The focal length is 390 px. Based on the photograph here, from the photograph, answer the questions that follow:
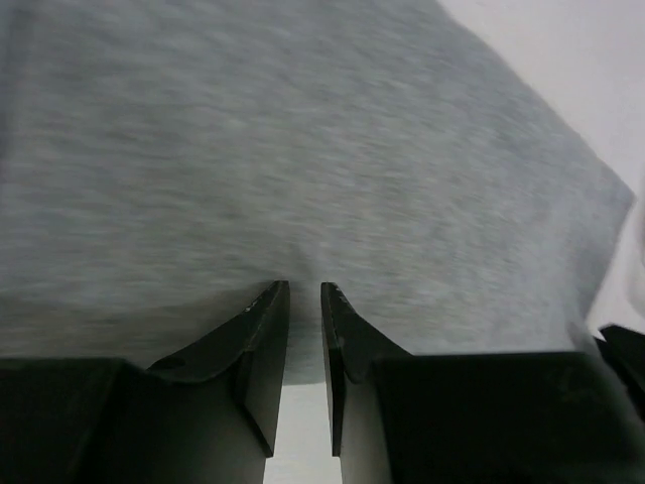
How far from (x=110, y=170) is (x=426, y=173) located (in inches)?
6.15

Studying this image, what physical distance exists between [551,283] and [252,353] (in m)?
0.321

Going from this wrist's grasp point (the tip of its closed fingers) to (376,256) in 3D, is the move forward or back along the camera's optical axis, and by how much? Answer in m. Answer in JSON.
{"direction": "forward", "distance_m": 0.042}

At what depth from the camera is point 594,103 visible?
1.126 feet

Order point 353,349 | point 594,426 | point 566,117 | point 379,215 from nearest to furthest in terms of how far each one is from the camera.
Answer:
point 594,426 → point 353,349 → point 379,215 → point 566,117

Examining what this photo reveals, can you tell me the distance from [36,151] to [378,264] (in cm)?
14.3

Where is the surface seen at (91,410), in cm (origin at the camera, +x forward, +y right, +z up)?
(3.1, -1.8, -1.3)

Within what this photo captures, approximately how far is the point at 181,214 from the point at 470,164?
0.589 feet

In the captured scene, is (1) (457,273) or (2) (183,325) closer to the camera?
(2) (183,325)

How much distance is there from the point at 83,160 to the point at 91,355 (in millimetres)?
56

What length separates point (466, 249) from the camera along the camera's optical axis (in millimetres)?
238

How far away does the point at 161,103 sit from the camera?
12.2cm

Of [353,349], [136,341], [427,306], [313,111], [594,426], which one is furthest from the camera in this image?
[427,306]

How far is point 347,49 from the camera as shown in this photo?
0.170 metres

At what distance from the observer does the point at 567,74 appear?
11.86 inches

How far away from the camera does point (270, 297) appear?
0.122 metres

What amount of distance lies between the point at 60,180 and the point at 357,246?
11.9cm

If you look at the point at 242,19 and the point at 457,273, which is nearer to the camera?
the point at 242,19

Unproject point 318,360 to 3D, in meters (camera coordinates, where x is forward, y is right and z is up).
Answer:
(0.173, 0.002, -0.050)

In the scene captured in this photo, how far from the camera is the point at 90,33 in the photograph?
0.106m

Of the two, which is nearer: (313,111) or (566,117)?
(313,111)

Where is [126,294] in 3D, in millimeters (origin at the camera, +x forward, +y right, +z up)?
(120, -58, -15)

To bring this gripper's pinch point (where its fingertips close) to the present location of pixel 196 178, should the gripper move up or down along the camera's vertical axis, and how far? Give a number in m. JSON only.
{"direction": "up", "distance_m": 0.039}

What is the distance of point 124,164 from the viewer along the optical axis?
0.386ft

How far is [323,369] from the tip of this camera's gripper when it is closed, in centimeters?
4.6

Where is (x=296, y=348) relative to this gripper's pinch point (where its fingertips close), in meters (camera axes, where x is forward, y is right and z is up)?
(0.016, -0.003, -0.026)

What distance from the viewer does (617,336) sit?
0.320 metres
